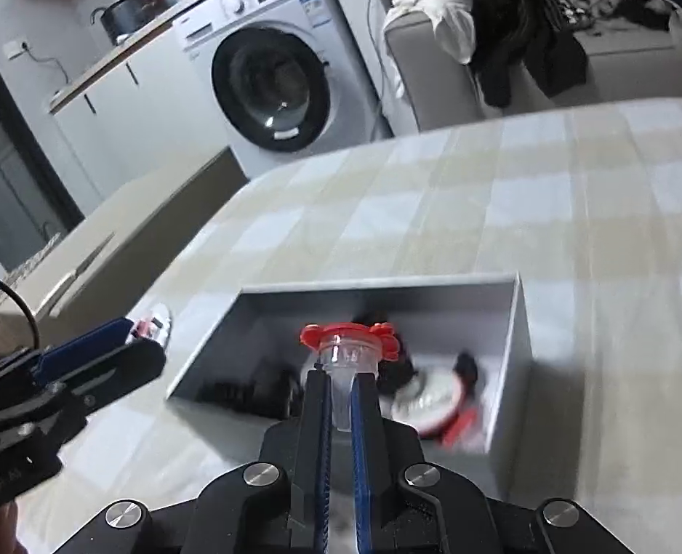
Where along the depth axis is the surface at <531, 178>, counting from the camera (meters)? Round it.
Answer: 0.39 m
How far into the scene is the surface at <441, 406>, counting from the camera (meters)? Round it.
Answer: 0.22 m
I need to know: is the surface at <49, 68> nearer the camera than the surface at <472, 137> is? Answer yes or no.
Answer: no
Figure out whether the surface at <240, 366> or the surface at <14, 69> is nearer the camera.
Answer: the surface at <240, 366>
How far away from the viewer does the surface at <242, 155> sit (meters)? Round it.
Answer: 1.67 m
